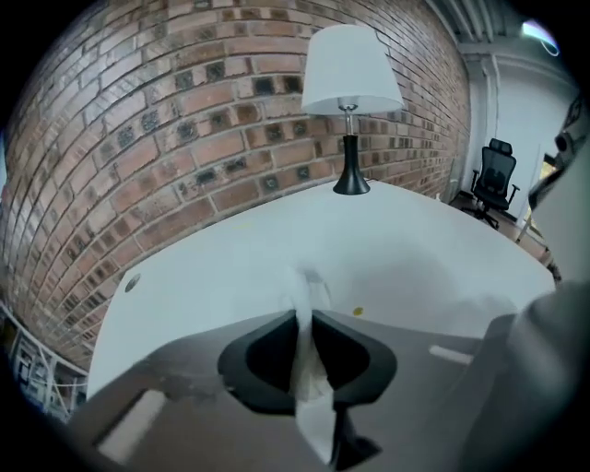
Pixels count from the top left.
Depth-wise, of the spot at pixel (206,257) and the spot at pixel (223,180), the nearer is the spot at pixel (206,257).
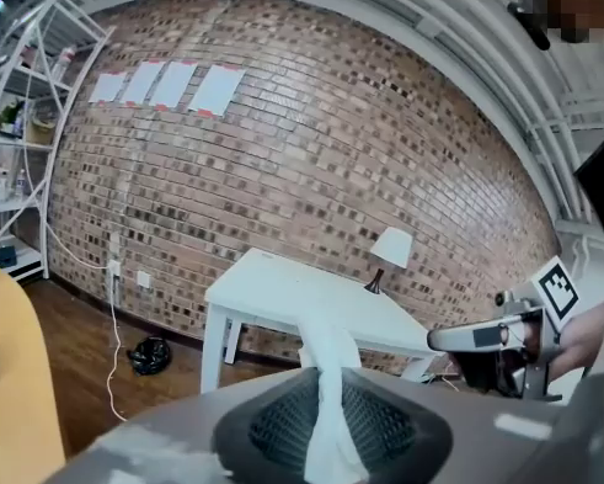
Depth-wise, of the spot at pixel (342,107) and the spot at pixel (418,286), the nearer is the spot at pixel (342,107).
